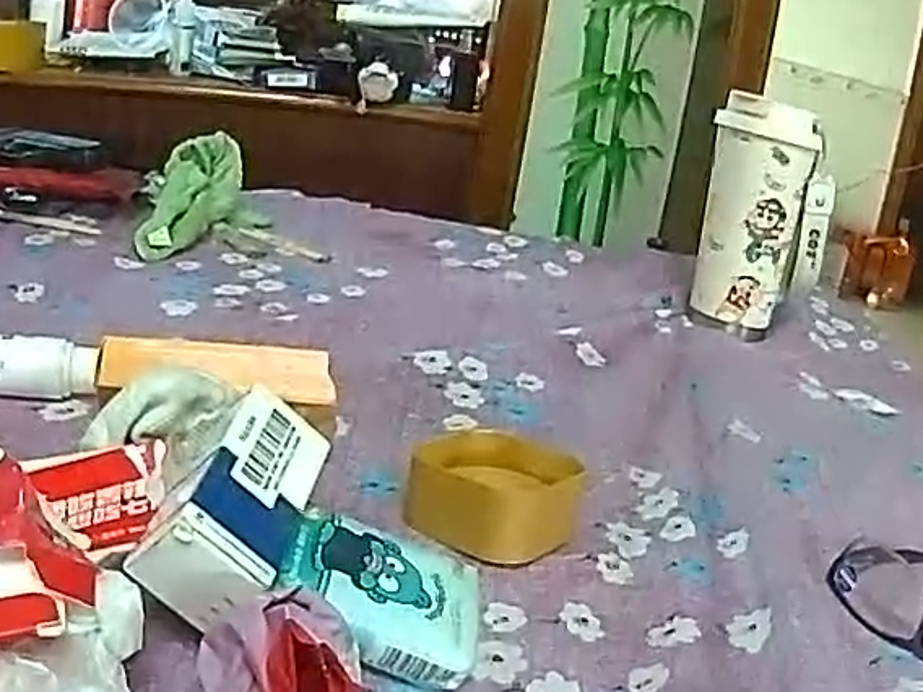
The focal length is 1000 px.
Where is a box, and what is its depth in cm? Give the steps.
Pixel: (213, 549)
Endpoints: (190, 477), (288, 552)
Apparent span = √((288 − 190)² + (552 − 477)²) = 123 px
Actual span ≈ 3.8 cm
Distance from the camera = focal length × actual span ÷ apparent span = 1000 × 3.8 ÷ 123 = 30.9 cm
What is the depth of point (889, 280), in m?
3.872
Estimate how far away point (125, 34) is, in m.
1.020
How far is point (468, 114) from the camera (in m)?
1.011
